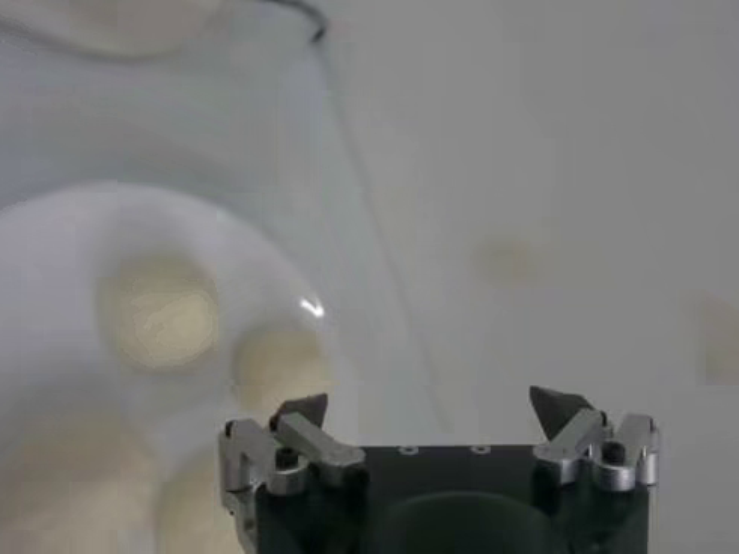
Need the closer of the spot at pixel 5,68 and the spot at pixel 456,280 to the camera.
A) the spot at pixel 5,68
B) the spot at pixel 456,280
Answer: A) the spot at pixel 5,68
Q: distance between the spot at pixel 625,330 and the spot at pixel 148,422?
A) 7.6 centimeters
B) 13.6 centimeters
C) 43.3 centimeters
D) 24.2 centimeters
Answer: C) 43.3 centimeters
nearer the camera? the spot at pixel 148,422 or the spot at pixel 625,330
A) the spot at pixel 148,422
B) the spot at pixel 625,330
Answer: A) the spot at pixel 148,422
what depth is the spot at pixel 194,363 at
A) 71.1 centimeters
B) 137.0 centimeters
C) 36.8 centimeters
Answer: C) 36.8 centimeters
Is the spot at pixel 441,392 less than 100 centimeters out from the lens?
A) Yes
B) No
Answer: A) Yes
So how far away from us is the spot at pixel 596,166 in this picture?
A) 30.6 centimeters
B) 48.8 centimeters
Answer: B) 48.8 centimeters
Find the distance between the spot at pixel 456,280 and the spot at pixel 441,392.
A) 14.0 centimeters
B) 9.5 centimeters
Answer: A) 14.0 centimeters
